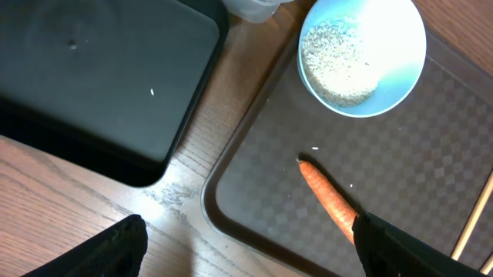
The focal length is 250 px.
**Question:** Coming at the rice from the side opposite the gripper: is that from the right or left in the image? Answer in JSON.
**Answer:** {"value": "right"}

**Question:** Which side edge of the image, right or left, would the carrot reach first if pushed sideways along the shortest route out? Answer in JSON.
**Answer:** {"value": "right"}

